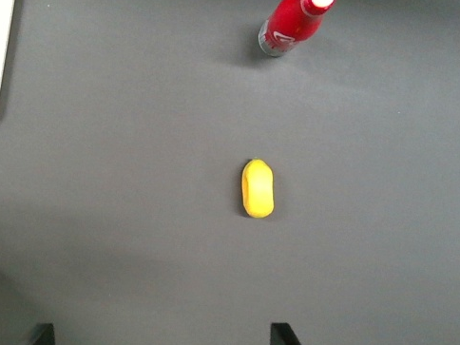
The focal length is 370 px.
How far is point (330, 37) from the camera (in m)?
0.511
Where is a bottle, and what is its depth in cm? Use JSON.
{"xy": [296, 18], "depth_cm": 37.4}
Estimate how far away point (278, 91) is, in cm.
52.7
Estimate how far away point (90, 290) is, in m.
0.593
